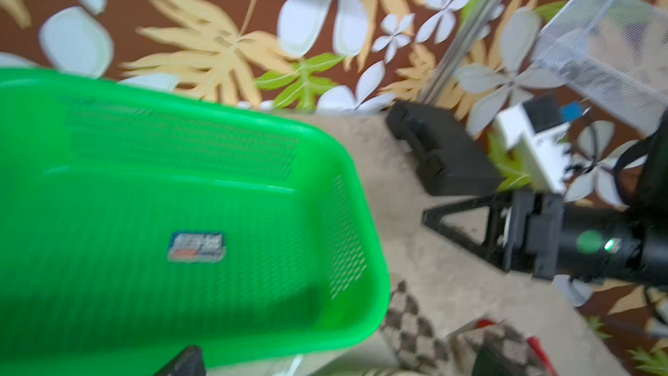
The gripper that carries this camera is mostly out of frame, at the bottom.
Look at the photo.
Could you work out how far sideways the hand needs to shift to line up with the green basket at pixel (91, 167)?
left by 28.8 cm
